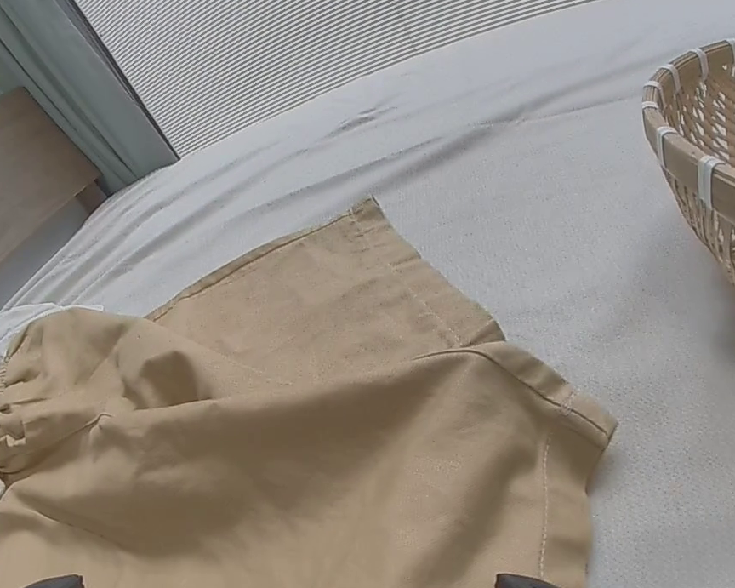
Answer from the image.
[request] More than 380 mm between the camera and the spot at x=184, y=396?
[reply] no
[request] Can you tell how far the spot at x=445, y=321 is from the camera? (Unit: mm) No need to be exact.
[reply] about 230 mm
[request] Work out how far the spot at x=279, y=325 is from the camera's viewpoint. (Unit: mm) No need to be exact.
[reply] about 304 mm
[request] Please determine how far apart the spot at x=118, y=462 and the spot at x=279, y=325 are. (Unit: mm) No need to be exact.
[reply] about 144 mm
[request] Next, the distance between the spot at x=651, y=357 and the spot at x=184, y=396. (Unit: mm) No need to be exact.
[reply] about 227 mm
[request] Pick the nearer of the spot at x=651, y=357 and the spot at x=6, y=282.
[reply] the spot at x=651, y=357
[request] How far off is the spot at x=118, y=462 from whoever took this picture? (Unit: mm) No need to be exact.
[reply] about 194 mm
[request] What's the depth to the spot at x=145, y=414? (Unit: mm) No need to be exact.
[reply] about 199 mm
